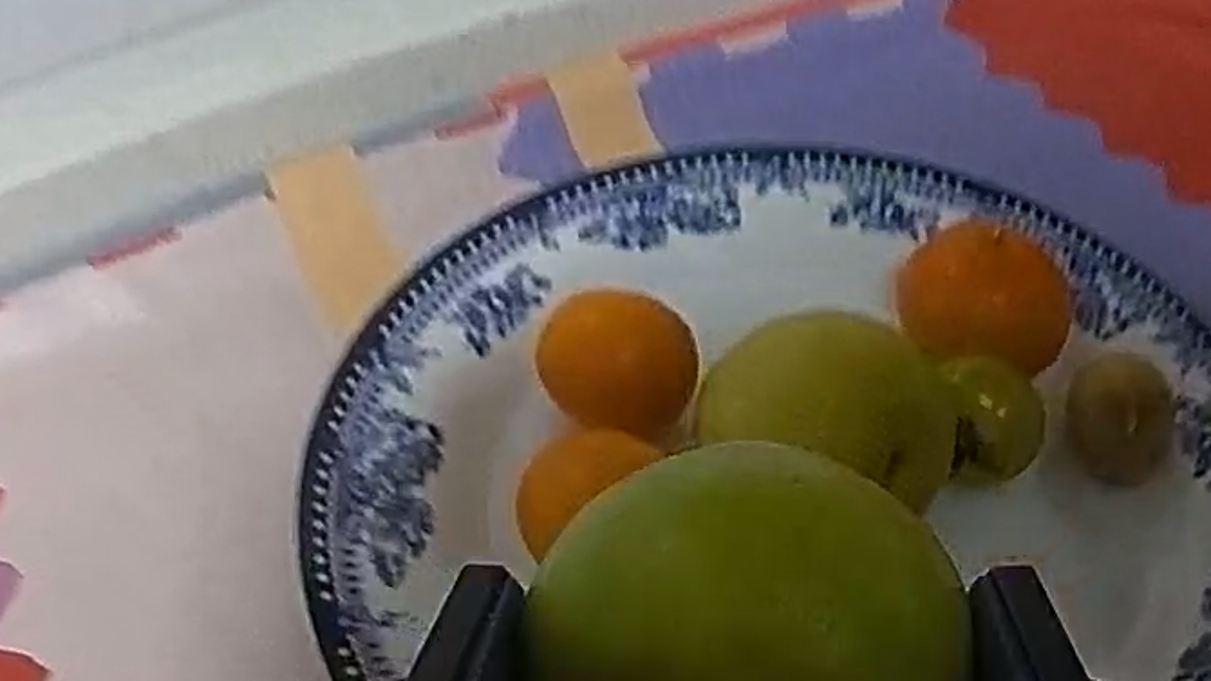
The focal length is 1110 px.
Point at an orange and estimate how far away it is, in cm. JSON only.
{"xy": [984, 282], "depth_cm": 24.8}
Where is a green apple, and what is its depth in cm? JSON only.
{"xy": [1004, 421], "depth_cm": 22.7}
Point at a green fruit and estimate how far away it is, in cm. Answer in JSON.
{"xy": [741, 625], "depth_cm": 9.5}
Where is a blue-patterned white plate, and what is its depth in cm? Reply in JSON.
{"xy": [431, 414], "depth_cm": 23.7}
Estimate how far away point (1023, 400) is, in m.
0.231
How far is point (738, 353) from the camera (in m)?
0.215
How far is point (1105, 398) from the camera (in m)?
0.239
